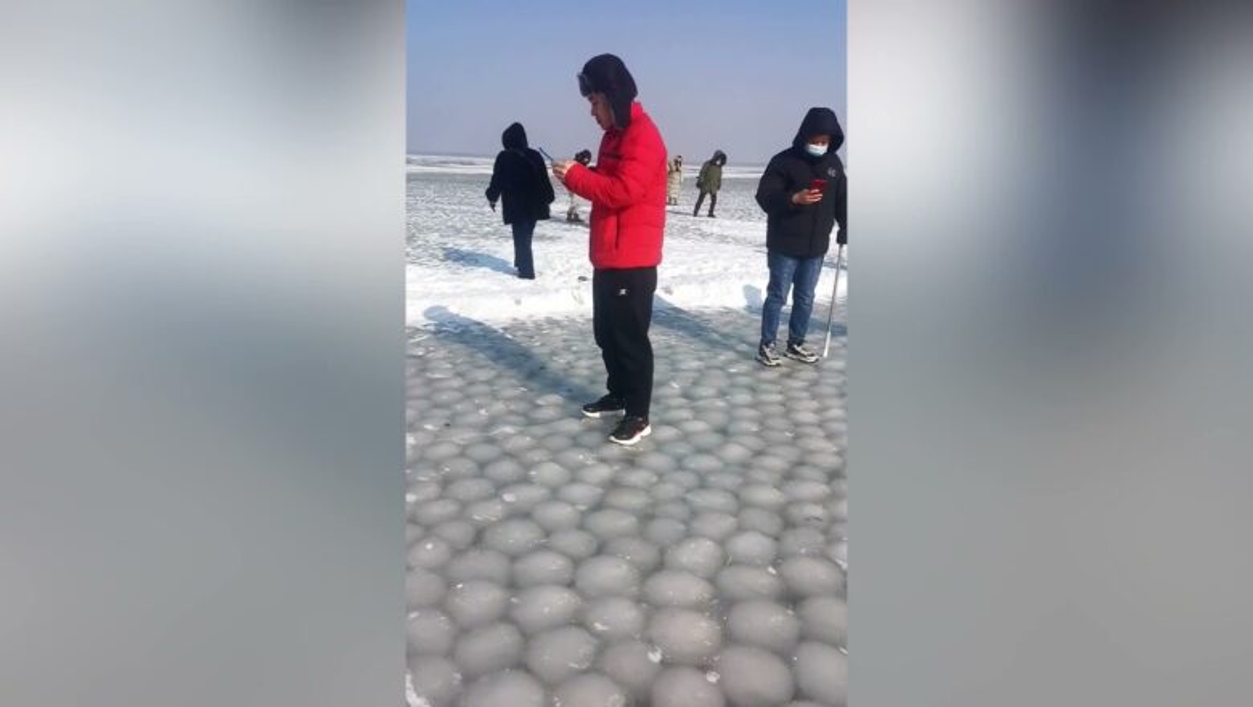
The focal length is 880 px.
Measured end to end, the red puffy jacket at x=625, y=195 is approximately 0.8 m.
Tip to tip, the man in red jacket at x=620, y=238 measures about 1.8 m.
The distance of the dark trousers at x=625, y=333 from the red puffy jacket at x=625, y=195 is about 0.7 m.
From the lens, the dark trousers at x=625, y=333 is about 4.3 m away.
